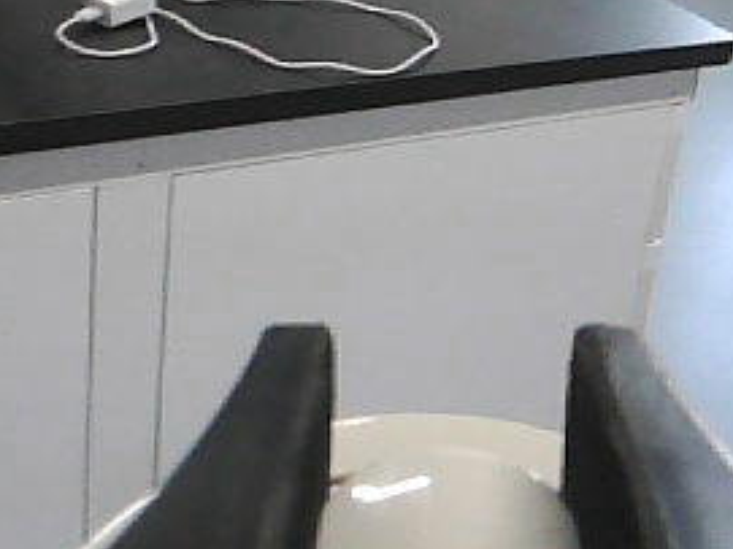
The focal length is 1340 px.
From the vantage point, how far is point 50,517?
1127 millimetres

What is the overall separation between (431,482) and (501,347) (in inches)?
46.21

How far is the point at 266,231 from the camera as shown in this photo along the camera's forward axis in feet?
3.542

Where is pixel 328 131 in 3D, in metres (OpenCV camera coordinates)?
(-0.030, -0.113, 1.056)

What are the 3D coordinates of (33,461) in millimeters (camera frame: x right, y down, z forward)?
(-257, 142, 1090)

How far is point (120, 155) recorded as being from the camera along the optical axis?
98.0 cm

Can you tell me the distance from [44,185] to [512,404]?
549 mm

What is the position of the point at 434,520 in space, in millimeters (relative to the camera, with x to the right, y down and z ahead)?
(6, 20, 116)

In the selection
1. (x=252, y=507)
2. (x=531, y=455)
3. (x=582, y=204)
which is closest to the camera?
(x=252, y=507)

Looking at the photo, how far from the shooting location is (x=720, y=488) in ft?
0.299

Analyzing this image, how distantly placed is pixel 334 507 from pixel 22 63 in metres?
0.941

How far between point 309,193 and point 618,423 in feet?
3.230

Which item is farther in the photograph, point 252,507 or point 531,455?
point 531,455

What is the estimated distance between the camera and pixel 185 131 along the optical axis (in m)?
0.987

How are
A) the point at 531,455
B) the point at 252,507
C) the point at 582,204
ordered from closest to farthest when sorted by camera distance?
the point at 252,507 < the point at 531,455 < the point at 582,204

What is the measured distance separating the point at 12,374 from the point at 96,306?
0.077 metres

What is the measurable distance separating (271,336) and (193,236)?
939 mm

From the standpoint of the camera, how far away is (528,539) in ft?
0.379

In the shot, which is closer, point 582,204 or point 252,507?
point 252,507

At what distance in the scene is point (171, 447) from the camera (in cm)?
115.0

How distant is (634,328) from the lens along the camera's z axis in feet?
4.457

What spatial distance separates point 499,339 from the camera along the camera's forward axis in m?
1.273
